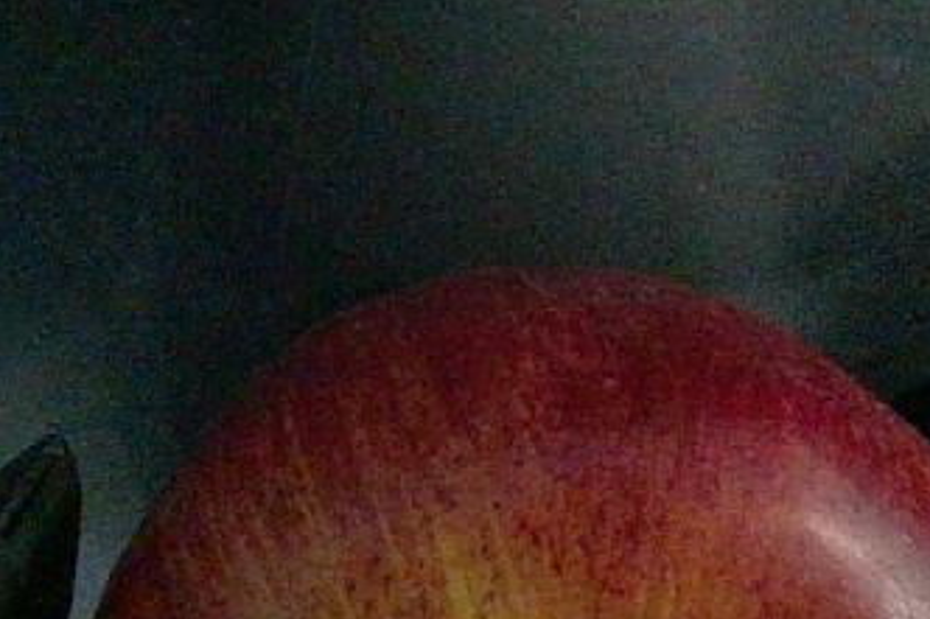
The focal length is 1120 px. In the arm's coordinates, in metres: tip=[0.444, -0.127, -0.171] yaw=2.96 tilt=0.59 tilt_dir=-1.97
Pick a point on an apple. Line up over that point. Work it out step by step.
Apple: at (553, 586)
Going straight down, the gripper lands at: (533, 484)
Gap right in the image ≈ -0.006 m
Gap up in the image ≈ -0.001 m
Image right, in the arm's axes = (cos(yaw), sin(yaw)) = (cos(2.96), sin(2.96)) = (-0.984, 0.181)
Image up, in the arm's axes = (-sin(yaw), cos(yaw)) = (-0.181, -0.984)
Move = gap right · image right + gap up · image up = -0.006 · (-0.984, 0.181) + (-0.001) · (-0.181, -0.984) = (0.006, 0.000) m
Goal = tip + move = (0.444, -0.127) + (0.006, 0.000) = (0.450, -0.127) m
Length of the move = √(0.006² + 0.000²) = 0.006 m
Lined up before the move (within 0.02 m)? 0.006 < 0.02, so yes
